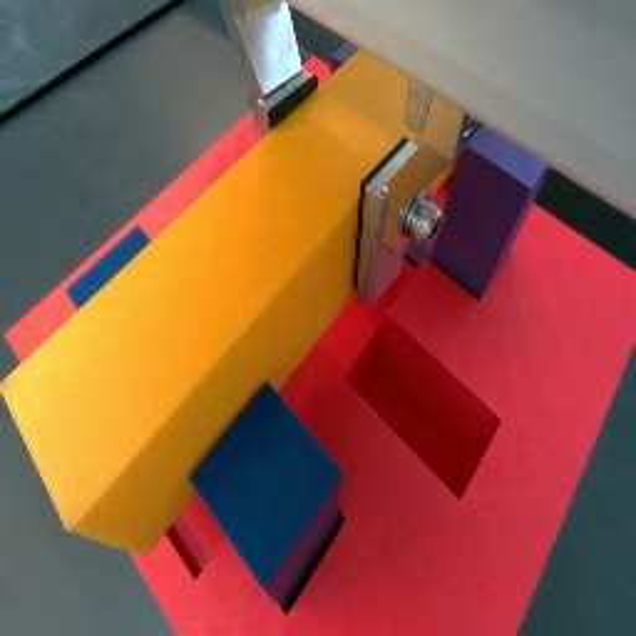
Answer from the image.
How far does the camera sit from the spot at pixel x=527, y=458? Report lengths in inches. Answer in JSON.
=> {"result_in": 6.2}
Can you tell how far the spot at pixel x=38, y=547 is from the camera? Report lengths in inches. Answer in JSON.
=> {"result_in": 7.9}
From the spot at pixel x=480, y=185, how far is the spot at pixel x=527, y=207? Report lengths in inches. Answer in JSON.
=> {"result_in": 1.2}
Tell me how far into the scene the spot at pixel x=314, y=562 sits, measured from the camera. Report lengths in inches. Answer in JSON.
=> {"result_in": 5.8}
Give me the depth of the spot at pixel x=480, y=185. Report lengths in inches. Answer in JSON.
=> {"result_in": 6.3}
